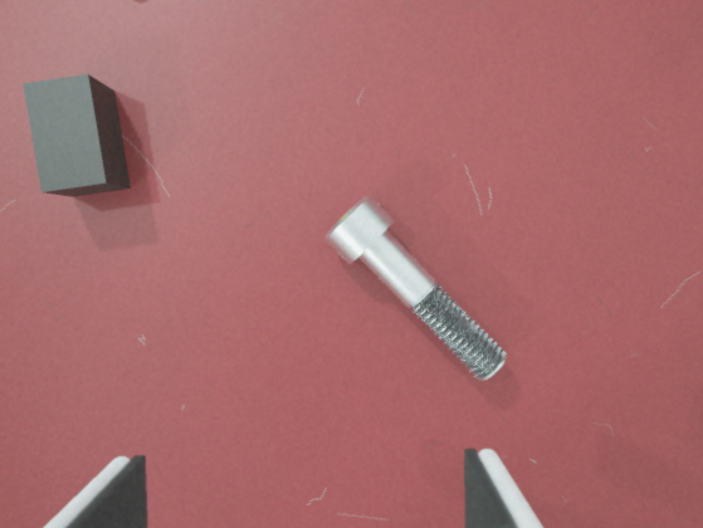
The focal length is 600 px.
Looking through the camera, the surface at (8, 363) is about 25 cm away.
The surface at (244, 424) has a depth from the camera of 25 cm.
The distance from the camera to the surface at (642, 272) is 25 cm.
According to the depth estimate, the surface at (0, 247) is 25 cm from the camera.
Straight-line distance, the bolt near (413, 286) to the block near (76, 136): 14 cm.
